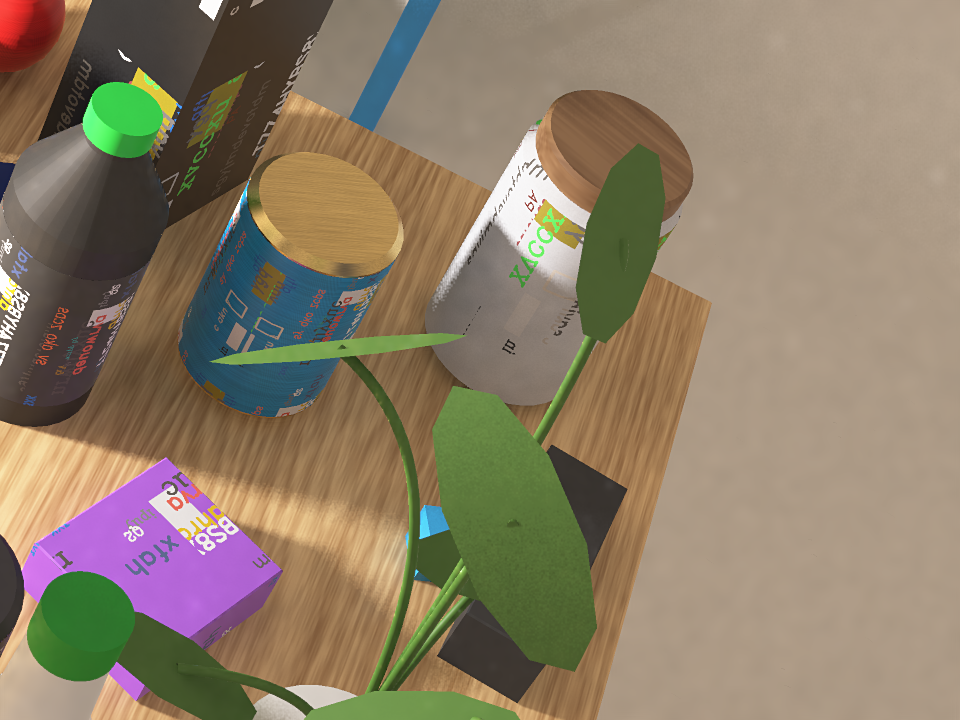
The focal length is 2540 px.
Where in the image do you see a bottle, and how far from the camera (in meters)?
(75, 252), 1.046 meters

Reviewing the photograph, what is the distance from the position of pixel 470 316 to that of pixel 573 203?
93mm

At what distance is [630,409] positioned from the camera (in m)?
1.287

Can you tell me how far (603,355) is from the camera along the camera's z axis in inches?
51.38

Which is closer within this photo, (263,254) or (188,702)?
(188,702)

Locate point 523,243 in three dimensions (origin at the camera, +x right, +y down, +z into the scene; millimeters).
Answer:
(20, -54, 1181)

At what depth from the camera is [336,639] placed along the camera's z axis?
111.9 cm

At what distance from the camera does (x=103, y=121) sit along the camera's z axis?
1022 millimetres

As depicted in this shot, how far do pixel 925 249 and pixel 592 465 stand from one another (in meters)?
1.662

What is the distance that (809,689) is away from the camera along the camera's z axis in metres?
2.344

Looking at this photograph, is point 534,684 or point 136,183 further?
point 534,684

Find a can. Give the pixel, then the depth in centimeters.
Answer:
[289, 280], 111.4 centimeters

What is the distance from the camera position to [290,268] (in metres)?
1.110

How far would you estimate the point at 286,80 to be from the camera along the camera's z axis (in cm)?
122.4

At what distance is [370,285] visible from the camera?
3.703 ft

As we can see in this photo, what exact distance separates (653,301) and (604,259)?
21.75 inches

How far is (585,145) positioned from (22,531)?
0.308 meters

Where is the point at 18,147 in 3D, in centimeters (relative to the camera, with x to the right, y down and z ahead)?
(-22.4, -10.3, 123.6)

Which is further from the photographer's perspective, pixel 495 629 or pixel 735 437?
pixel 735 437
